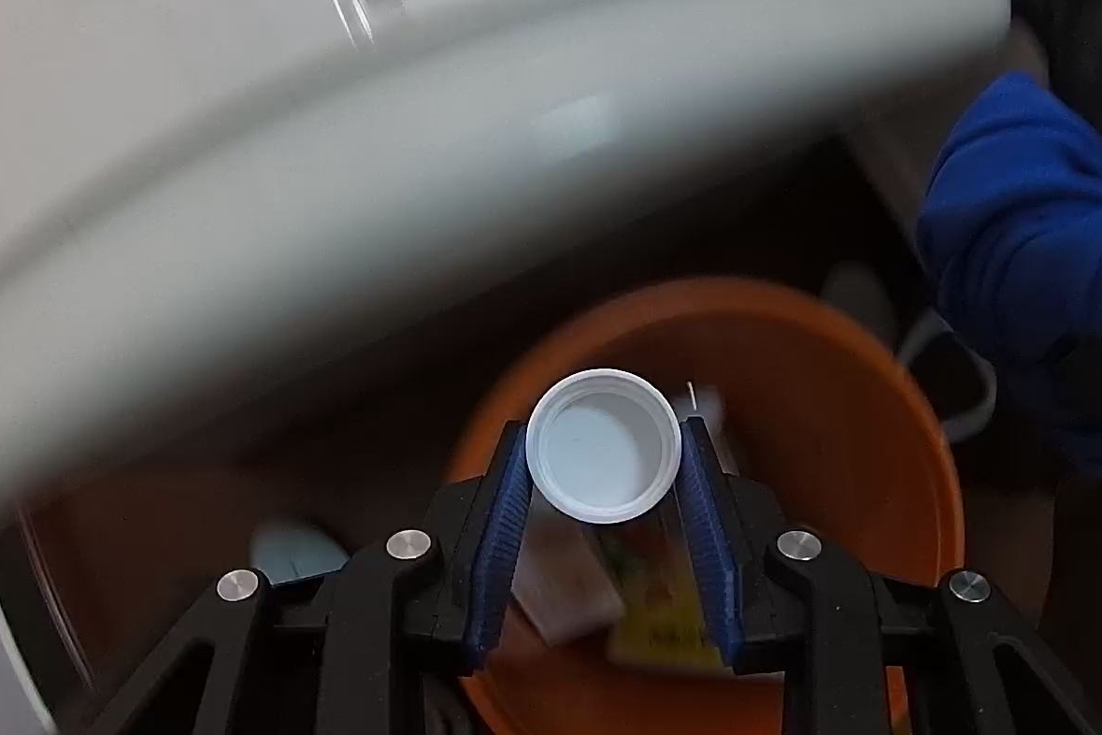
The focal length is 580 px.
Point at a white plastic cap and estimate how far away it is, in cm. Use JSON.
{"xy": [603, 458], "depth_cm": 12.4}
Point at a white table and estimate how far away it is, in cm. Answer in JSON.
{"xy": [322, 3], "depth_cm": 16.4}
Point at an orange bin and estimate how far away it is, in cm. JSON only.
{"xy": [846, 405], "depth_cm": 28.5}
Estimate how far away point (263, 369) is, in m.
0.141
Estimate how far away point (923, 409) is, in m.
0.243
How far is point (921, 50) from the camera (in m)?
0.201
